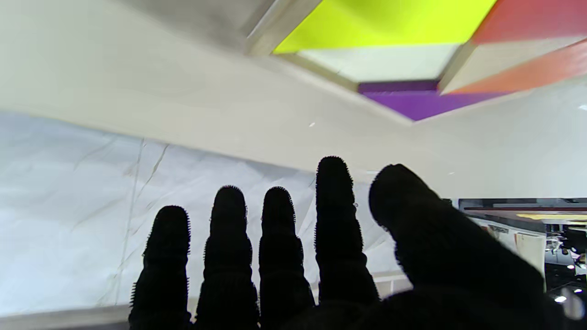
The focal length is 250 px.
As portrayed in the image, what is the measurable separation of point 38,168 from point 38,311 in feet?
0.66

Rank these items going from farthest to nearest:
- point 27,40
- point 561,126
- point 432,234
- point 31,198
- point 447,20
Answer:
point 31,198 > point 561,126 > point 27,40 > point 447,20 > point 432,234

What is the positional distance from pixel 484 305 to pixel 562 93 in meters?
0.22

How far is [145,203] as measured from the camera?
0.42 metres

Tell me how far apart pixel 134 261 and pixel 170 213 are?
388mm

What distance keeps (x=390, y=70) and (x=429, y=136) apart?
6.40 inches

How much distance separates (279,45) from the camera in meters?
0.13

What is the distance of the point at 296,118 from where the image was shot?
0.869ft

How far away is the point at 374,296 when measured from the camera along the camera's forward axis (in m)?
0.09

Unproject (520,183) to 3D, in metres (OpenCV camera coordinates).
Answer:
(0.475, 0.030, 0.501)

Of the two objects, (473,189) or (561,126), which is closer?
(561,126)

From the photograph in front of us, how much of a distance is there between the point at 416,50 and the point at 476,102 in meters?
0.07

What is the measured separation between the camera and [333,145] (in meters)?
0.35

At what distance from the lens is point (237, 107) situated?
0.807ft

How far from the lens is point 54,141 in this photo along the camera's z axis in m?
0.36

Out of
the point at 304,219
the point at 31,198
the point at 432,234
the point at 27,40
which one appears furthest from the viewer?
the point at 304,219

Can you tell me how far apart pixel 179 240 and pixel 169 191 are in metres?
0.38

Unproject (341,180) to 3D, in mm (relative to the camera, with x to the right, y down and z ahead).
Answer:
(25, 5, 115)

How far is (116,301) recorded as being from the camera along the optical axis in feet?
1.29

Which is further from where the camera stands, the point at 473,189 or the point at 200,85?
the point at 473,189

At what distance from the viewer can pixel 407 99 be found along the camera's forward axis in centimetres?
17.5

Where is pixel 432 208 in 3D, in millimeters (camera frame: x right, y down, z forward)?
(38, 10, 64)

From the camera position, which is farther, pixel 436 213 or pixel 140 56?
pixel 140 56
